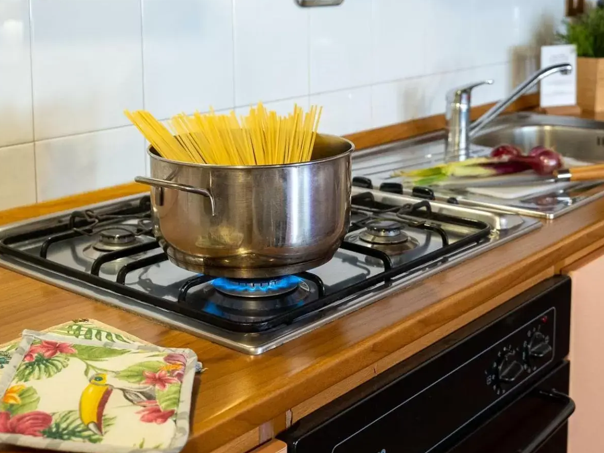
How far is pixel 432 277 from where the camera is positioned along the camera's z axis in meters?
1.03

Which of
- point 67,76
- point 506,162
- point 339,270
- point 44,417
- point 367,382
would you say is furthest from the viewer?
point 506,162

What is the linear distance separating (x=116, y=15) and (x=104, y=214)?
1.02 ft

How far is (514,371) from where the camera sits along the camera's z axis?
110cm

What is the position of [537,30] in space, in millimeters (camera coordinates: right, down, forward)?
(662, -551, 2345)

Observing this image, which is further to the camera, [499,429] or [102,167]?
[102,167]

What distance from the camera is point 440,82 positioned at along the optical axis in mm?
2026

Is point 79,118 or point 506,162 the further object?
point 506,162

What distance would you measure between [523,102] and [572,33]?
220 millimetres

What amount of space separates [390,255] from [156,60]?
0.54 meters

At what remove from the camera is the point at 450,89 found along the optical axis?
6.71ft

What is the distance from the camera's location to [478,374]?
103cm

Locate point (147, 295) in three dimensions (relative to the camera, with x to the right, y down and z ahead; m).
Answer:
(-0.17, 0.08, 0.94)

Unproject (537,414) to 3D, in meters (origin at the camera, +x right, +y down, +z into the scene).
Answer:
(0.32, 0.26, 1.15)

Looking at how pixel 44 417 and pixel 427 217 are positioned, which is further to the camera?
pixel 427 217

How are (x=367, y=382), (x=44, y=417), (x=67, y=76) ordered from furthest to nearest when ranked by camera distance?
1. (x=67, y=76)
2. (x=367, y=382)
3. (x=44, y=417)

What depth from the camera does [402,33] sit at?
1881 millimetres

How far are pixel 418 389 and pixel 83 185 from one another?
0.67 m

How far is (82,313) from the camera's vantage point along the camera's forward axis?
929 mm

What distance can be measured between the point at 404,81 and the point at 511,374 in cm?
98

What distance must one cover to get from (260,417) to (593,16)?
1829 mm

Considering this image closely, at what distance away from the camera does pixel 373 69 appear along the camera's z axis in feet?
5.98

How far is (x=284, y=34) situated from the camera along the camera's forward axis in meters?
1.60
